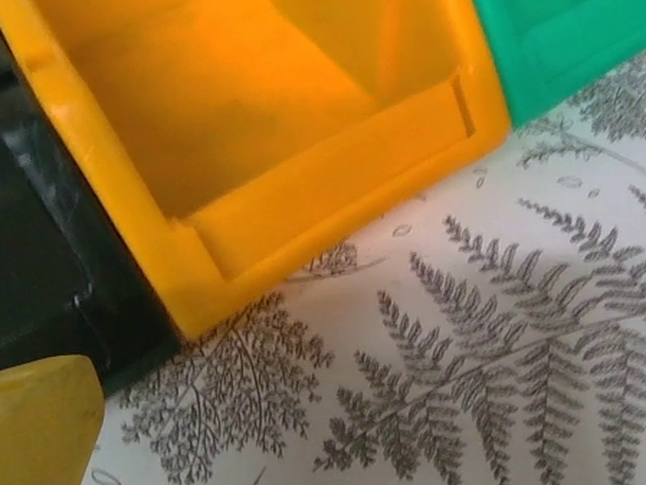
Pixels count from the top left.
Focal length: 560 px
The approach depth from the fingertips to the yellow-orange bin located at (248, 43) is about 0.19 m.
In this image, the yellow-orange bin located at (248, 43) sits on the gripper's left.
